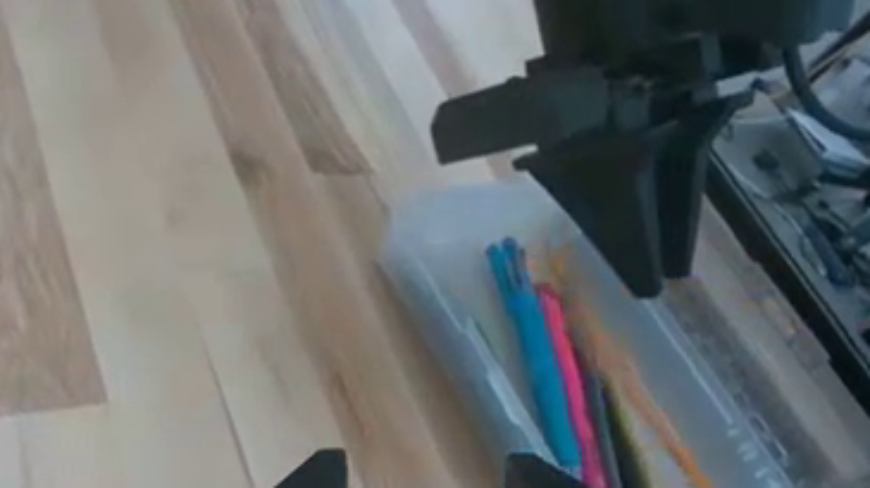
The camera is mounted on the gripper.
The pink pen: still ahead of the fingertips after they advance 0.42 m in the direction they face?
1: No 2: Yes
1

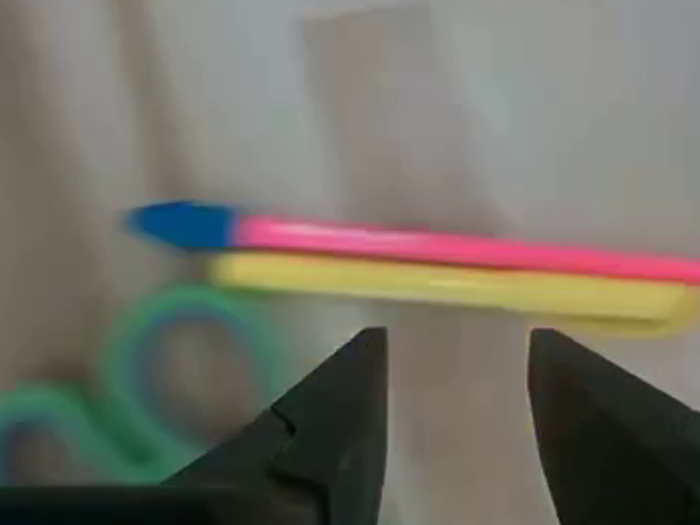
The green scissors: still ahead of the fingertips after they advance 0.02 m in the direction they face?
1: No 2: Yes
2

